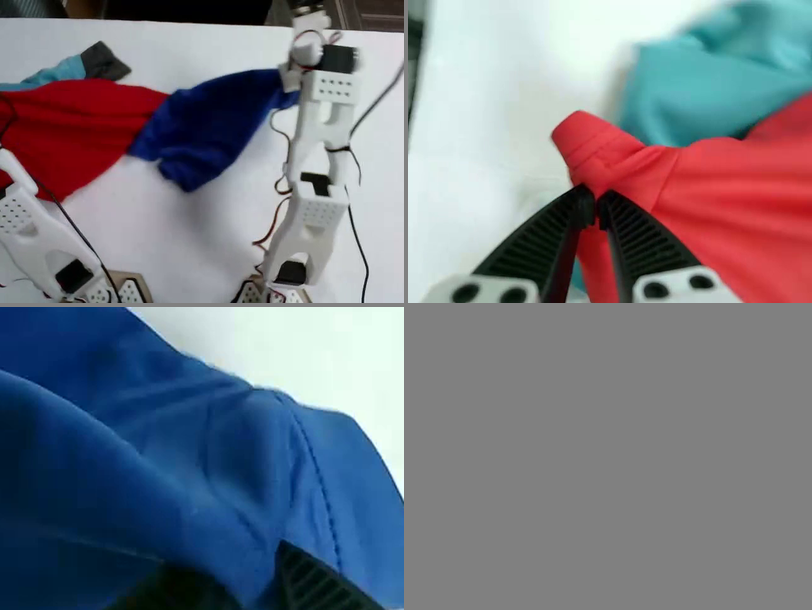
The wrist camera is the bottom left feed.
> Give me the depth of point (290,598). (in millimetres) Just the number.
114
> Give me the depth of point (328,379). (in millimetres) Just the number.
265
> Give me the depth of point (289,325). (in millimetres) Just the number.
265
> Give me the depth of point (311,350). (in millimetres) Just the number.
265
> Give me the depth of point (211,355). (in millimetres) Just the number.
264
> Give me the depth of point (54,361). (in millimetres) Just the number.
236
